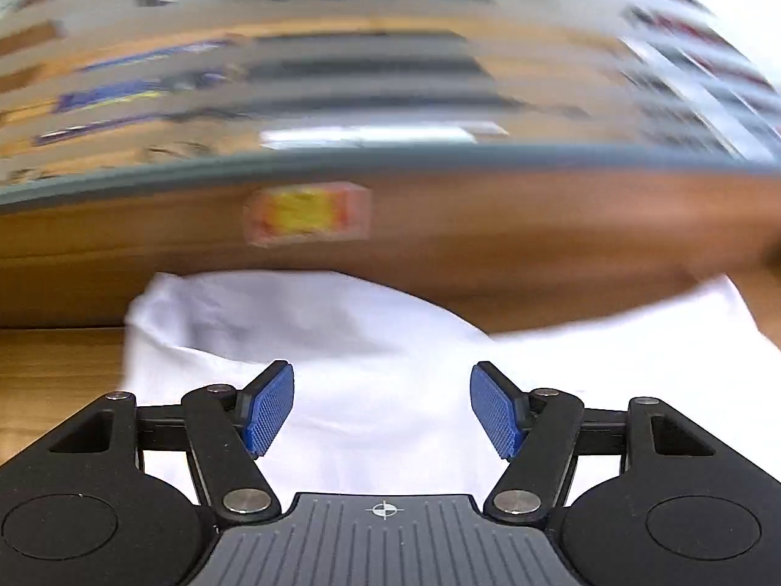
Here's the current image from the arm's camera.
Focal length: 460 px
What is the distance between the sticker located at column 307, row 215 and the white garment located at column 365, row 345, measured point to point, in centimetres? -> 9.0 cm.
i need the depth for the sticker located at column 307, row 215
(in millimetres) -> 280 mm.
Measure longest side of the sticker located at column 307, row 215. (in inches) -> 3.1 in.
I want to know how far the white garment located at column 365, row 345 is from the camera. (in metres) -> 0.287 m.
